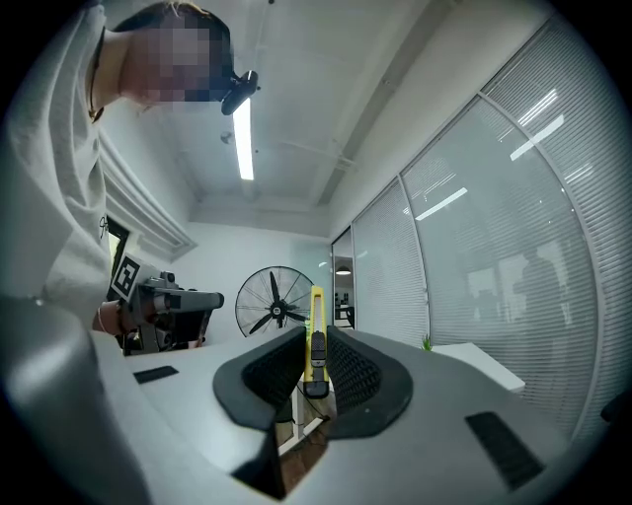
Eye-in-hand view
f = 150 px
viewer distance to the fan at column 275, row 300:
1.28 m
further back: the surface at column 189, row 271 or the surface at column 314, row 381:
The surface at column 189, row 271
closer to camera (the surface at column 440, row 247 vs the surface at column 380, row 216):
The surface at column 440, row 247
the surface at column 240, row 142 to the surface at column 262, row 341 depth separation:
1.39 m
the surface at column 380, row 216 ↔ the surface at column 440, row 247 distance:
0.89 m
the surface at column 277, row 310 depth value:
1.23 m
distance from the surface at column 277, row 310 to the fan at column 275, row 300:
0.10 m
